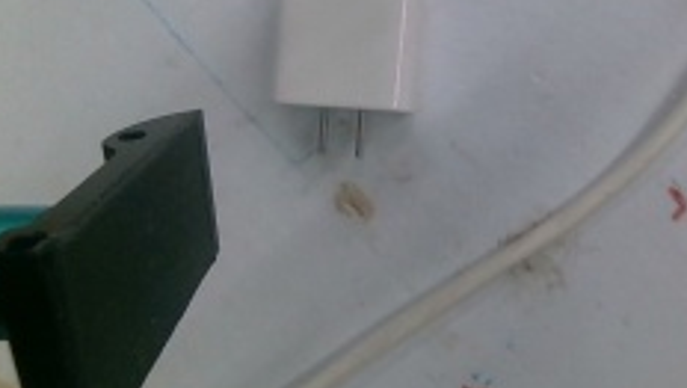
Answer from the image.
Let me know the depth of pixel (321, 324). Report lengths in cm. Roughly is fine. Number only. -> 24
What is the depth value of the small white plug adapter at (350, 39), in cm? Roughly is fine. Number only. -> 20
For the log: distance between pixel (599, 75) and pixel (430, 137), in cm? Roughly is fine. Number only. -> 6
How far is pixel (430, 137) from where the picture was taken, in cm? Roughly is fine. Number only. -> 22
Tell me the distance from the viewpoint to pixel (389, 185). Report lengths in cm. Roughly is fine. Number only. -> 23
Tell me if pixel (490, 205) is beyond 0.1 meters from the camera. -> yep
